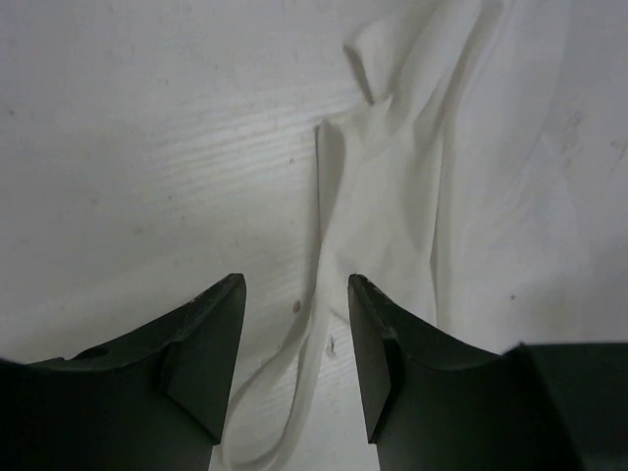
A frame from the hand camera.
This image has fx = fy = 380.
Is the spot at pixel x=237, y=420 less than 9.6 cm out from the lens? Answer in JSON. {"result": false}
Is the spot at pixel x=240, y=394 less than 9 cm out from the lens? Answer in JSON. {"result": false}
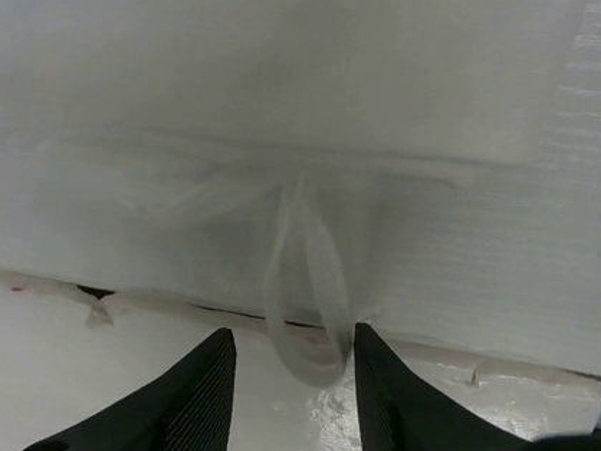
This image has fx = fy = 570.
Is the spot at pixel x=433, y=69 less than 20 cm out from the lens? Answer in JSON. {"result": true}
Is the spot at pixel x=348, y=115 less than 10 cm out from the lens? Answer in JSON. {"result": false}
